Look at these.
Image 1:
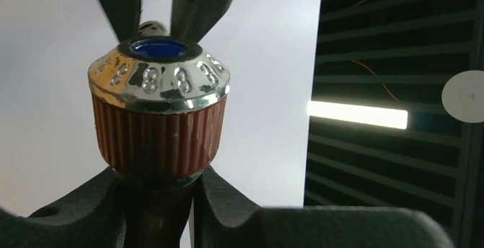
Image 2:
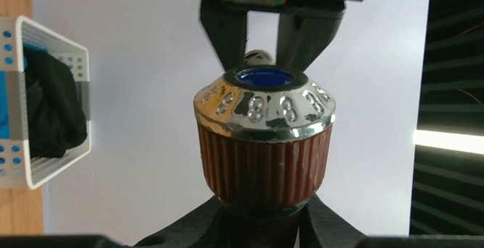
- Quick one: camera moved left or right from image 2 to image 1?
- right
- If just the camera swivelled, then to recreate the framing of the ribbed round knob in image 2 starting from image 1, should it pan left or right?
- left
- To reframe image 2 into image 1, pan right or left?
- right
